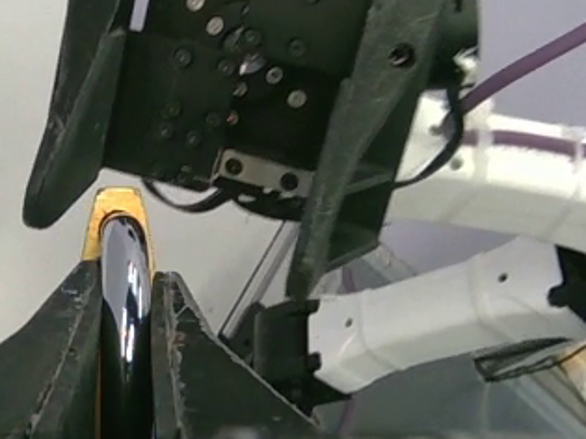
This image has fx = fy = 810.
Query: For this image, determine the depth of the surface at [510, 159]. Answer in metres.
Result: 0.429 m
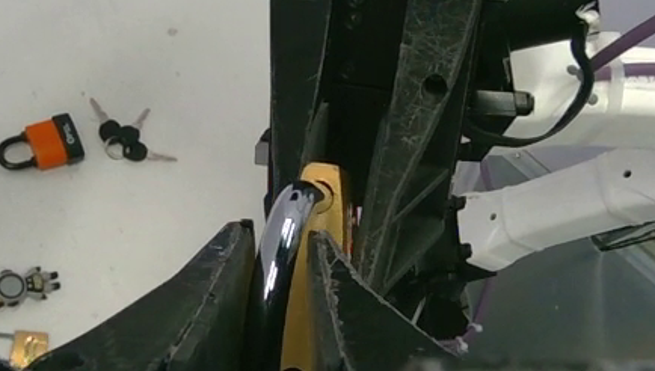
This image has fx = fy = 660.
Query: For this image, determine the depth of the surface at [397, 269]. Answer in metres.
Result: 0.221 m
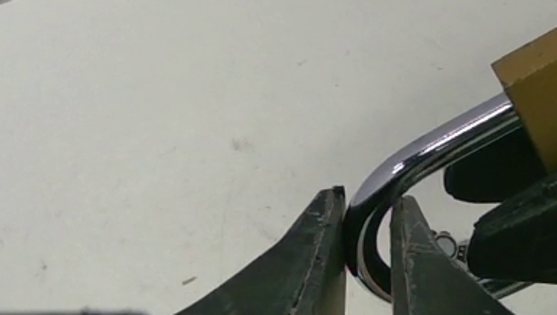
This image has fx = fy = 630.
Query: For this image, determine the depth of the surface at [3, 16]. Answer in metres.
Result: 0.688 m
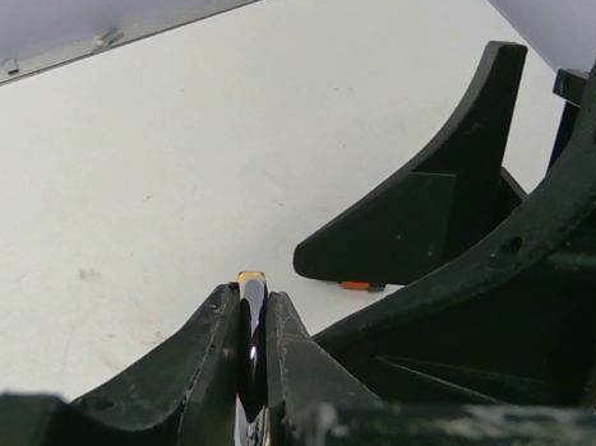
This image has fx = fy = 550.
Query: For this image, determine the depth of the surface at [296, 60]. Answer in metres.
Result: 0.680 m
